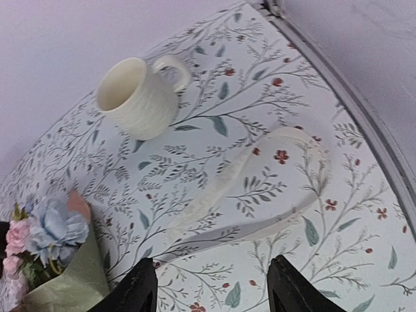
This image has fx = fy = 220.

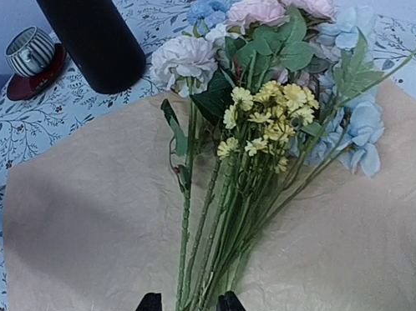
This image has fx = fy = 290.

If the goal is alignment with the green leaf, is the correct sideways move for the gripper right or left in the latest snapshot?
right

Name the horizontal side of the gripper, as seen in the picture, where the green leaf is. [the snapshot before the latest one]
right

